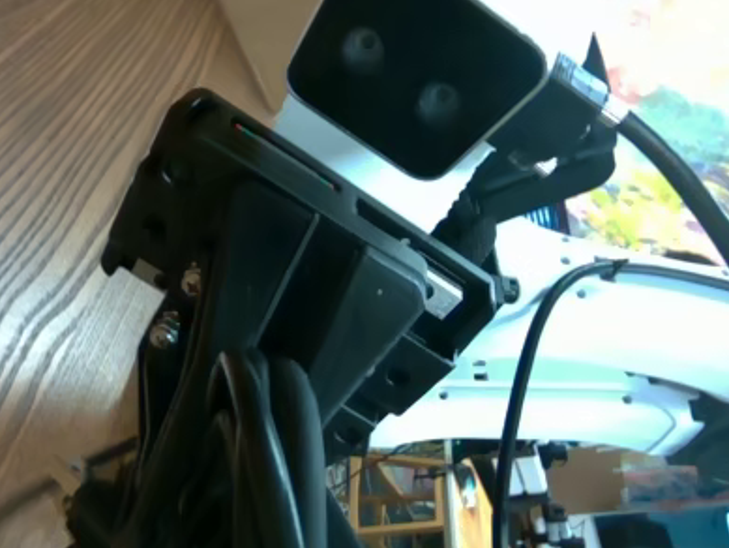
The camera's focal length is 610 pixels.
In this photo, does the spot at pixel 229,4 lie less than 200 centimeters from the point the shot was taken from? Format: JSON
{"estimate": true}

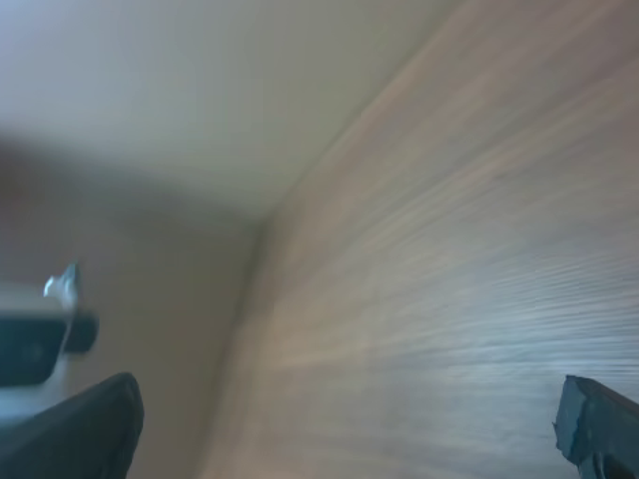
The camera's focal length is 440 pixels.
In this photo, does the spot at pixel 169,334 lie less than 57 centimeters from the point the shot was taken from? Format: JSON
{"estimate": false}

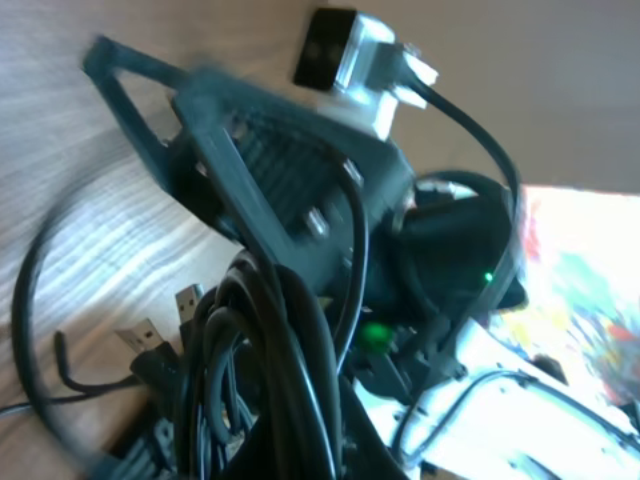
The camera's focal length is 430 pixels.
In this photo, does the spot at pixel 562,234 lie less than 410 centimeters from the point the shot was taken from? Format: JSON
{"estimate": true}

